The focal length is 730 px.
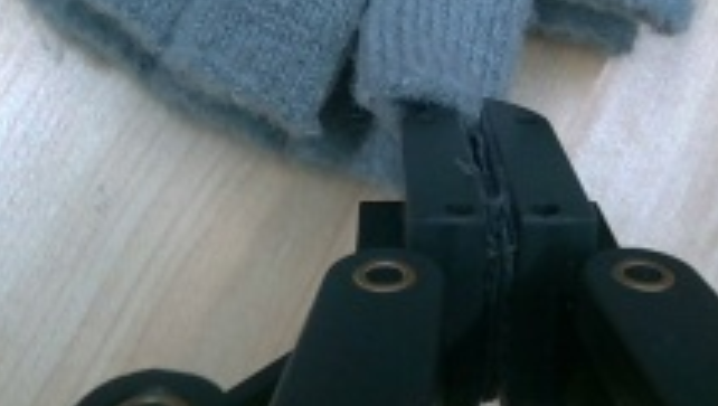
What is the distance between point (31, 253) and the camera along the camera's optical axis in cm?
12.7

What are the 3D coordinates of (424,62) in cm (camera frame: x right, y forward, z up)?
(0.9, 10.1, 2.0)

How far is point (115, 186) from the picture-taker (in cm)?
12.8

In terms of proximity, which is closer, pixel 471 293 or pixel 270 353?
pixel 471 293

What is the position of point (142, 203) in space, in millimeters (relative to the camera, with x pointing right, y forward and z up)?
(-37, 128, 0)

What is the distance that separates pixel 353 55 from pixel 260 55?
0.015 m

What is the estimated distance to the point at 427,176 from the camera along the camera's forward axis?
0.289 ft

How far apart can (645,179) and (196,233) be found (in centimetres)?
8.1

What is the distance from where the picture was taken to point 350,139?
122mm

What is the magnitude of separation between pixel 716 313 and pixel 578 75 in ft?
0.241

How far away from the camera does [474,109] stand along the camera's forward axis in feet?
0.336

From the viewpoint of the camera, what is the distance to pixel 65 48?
0.427 feet

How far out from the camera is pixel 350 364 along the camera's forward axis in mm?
64

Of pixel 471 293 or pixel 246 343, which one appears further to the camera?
pixel 246 343

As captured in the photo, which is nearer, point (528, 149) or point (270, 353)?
point (528, 149)

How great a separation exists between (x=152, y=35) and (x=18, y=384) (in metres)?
0.061

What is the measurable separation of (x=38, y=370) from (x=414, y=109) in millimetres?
76

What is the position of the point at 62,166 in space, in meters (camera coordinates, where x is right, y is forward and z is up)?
(-0.050, 0.128, 0.006)

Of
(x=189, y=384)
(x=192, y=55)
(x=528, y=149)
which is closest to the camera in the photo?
(x=189, y=384)

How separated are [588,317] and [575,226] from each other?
0.039ft

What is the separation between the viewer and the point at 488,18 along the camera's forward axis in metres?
0.109

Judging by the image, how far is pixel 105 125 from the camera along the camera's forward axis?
0.129 meters

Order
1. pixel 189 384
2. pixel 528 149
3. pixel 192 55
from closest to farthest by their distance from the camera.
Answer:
pixel 189 384
pixel 528 149
pixel 192 55
